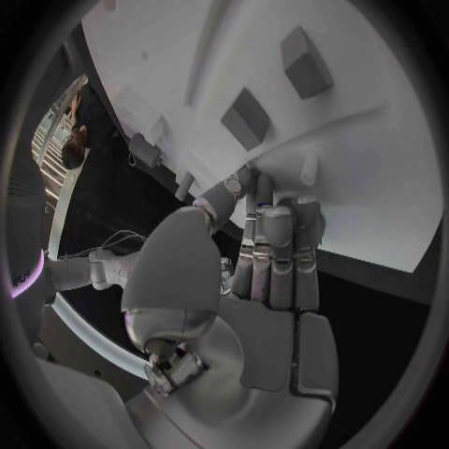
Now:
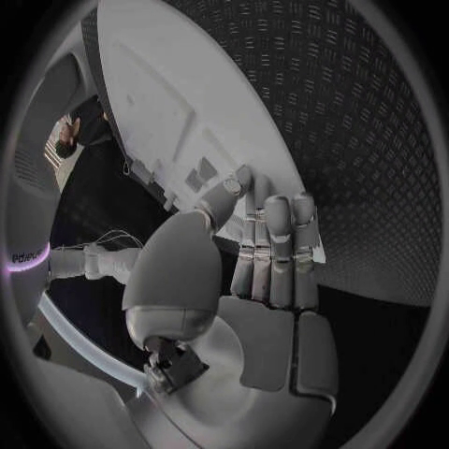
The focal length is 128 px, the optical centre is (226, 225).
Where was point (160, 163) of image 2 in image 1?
[166, 126]
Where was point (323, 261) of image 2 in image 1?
[406, 271]
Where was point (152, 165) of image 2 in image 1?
[152, 133]
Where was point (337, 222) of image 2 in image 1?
moved
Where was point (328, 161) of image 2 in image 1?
moved
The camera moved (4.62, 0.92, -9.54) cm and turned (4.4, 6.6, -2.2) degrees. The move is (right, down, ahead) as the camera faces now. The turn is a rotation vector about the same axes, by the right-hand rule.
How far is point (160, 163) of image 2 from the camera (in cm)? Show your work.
Match in image 1: (166, 126)
Lens distortion: too large to triangulate
Depth by eye ≈ 21.6 cm
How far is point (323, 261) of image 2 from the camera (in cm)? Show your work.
Match in image 1: (406, 271)
Lens distortion: too large to triangulate
Depth by eye ≈ 16.2 cm
